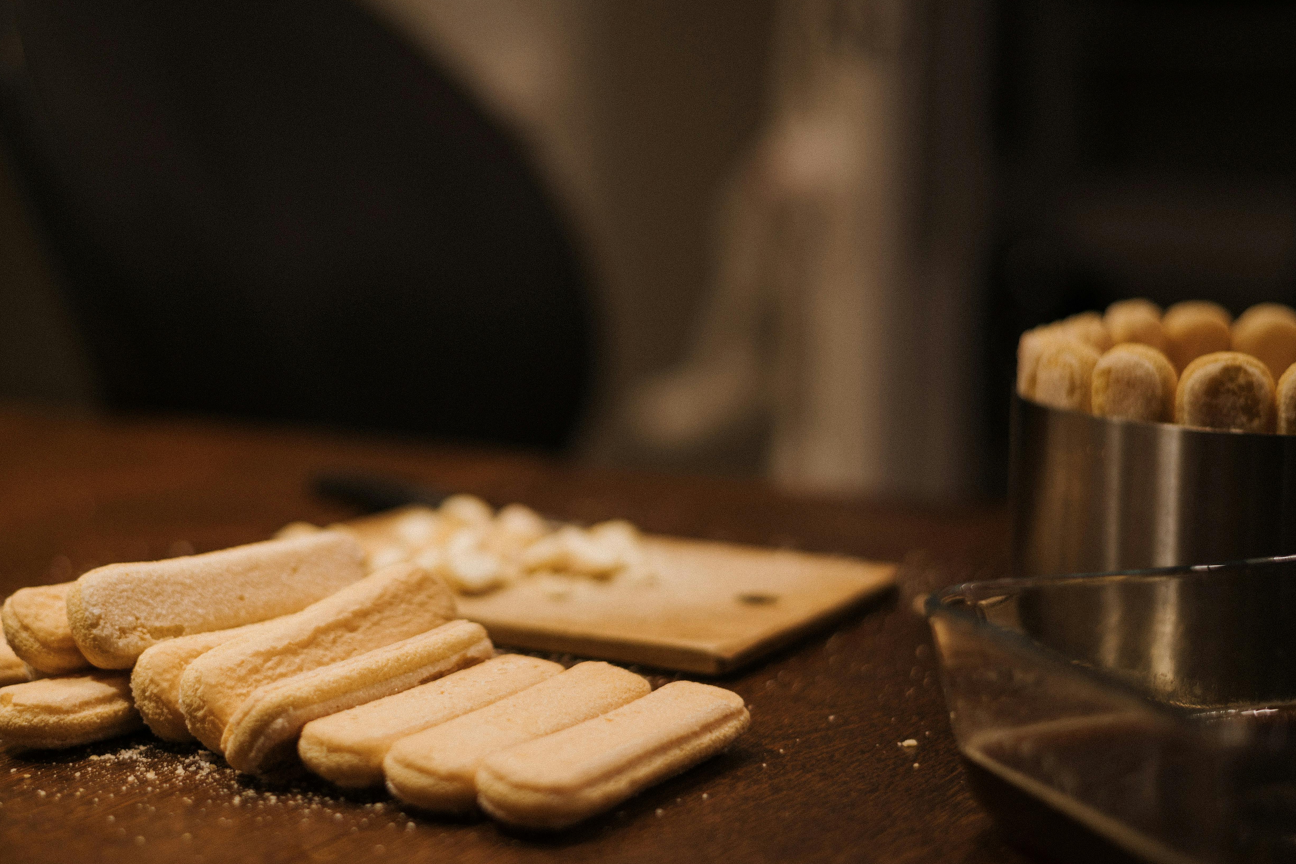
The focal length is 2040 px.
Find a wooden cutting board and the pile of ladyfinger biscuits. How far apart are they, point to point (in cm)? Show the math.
Wooden cutting board: pixel (677, 606), depth ≈ 83.7 cm
Pile of ladyfinger biscuits: pixel (304, 683), depth ≈ 67.0 cm
Difference in the image plane ≈ 13.5 cm
Depth difference = 83.7 - 67.0 = 16.7 cm
Total distance = √(difference in the image plane² + depth difference²) = √(13.5² + 16.7²) = 21.5 cm
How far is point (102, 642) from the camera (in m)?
0.686
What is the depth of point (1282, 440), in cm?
70.5
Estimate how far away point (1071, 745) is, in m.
0.577
